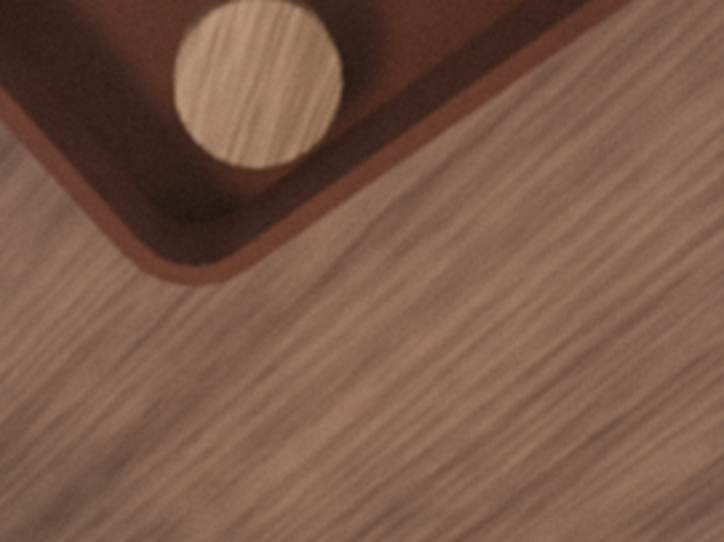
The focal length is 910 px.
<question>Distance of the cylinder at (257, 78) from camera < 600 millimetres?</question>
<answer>Yes.</answer>
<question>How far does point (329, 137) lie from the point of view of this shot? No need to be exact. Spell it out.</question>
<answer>Three hundred fifty-four millimetres.</answer>
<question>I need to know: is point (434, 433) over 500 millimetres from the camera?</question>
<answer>No.</answer>
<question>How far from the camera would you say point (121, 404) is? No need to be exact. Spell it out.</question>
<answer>Three hundred ninety-four millimetres.</answer>
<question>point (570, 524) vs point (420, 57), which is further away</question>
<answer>Point (570, 524).</answer>
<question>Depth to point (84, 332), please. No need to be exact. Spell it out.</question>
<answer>Three hundred seventy-six millimetres.</answer>
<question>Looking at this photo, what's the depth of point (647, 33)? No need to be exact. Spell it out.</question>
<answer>Three hundred fifty-nine millimetres.</answer>
